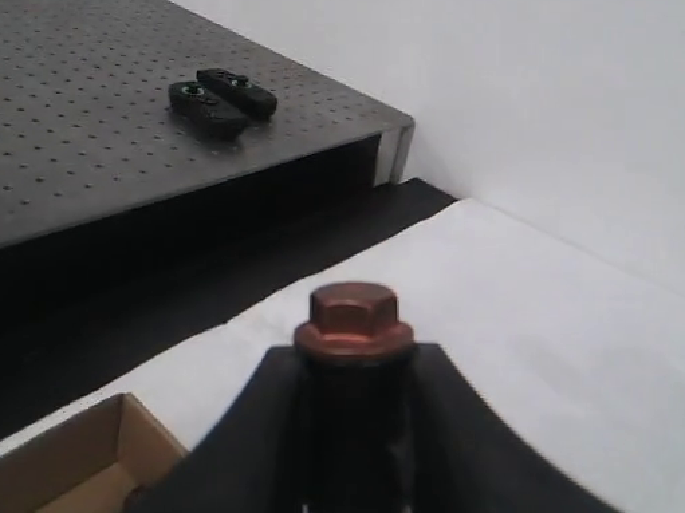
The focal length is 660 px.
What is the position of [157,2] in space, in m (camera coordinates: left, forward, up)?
(0.236, 0.829, 0.325)

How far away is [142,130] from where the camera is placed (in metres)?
0.54

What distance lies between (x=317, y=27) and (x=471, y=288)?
0.36 meters

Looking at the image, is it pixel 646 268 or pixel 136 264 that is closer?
pixel 136 264

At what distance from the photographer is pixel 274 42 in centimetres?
77.5

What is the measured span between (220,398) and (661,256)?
393 millimetres

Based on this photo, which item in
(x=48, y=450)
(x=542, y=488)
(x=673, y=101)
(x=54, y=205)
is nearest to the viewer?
(x=542, y=488)

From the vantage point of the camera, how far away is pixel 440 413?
0.301 feet

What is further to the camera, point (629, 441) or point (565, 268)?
point (565, 268)

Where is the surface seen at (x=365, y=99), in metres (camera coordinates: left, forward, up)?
(-0.025, 0.703, 0.169)

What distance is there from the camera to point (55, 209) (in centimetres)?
42.4

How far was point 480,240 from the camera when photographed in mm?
611

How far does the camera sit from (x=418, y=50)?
65.1cm

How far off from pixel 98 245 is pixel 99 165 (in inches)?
2.91

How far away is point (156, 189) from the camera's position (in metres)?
0.47

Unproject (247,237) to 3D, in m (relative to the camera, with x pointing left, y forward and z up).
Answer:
(0.079, 0.549, 0.016)

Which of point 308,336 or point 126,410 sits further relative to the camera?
point 126,410

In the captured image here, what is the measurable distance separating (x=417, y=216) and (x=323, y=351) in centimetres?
53.8

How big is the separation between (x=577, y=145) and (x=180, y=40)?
442 mm

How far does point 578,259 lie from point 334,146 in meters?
0.25

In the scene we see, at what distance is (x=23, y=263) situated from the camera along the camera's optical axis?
40.0 centimetres

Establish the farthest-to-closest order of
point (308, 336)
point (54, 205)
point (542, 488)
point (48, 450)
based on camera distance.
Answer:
1. point (54, 205)
2. point (48, 450)
3. point (308, 336)
4. point (542, 488)

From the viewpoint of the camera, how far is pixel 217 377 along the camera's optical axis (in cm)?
41.8
